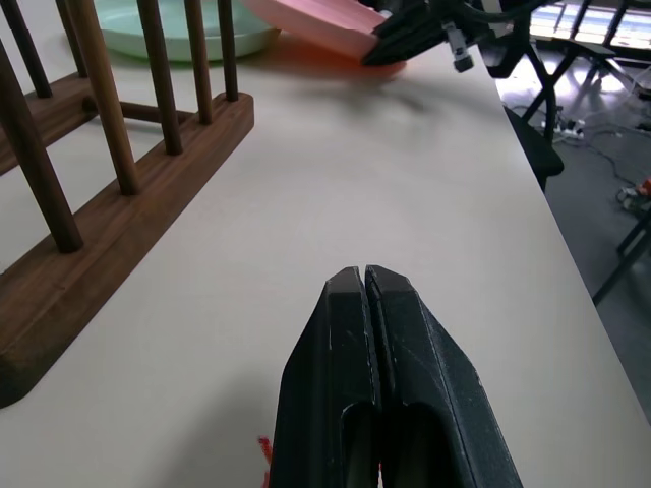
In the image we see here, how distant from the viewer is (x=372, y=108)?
30.7 centimetres

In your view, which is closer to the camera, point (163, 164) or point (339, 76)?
point (163, 164)

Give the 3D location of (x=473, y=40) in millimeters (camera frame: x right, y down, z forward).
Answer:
(113, -157, 304)

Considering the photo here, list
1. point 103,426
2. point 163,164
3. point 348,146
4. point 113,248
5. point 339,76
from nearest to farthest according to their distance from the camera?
point 103,426 → point 113,248 → point 163,164 → point 348,146 → point 339,76

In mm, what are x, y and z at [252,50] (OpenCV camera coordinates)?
(-68, -183, 373)

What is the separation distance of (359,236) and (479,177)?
0.102m

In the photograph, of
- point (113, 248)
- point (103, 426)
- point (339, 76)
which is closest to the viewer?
point (103, 426)

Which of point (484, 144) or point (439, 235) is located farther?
point (484, 144)

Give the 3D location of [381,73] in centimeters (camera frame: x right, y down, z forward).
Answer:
(5.2, -15.8, 36.7)

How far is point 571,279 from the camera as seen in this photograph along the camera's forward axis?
18.1 cm

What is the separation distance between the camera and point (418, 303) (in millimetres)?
76

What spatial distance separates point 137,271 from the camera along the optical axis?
16.1 cm

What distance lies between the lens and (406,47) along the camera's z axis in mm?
330

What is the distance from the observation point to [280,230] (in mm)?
188

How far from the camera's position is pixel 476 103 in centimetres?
33.4

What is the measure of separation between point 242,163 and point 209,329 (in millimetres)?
117

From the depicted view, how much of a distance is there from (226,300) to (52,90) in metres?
0.202

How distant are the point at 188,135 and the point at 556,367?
7.96 inches

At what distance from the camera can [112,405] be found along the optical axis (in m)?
0.120

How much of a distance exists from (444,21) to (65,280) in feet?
0.987

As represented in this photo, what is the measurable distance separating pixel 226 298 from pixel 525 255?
0.140 m

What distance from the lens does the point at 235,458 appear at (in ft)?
0.366
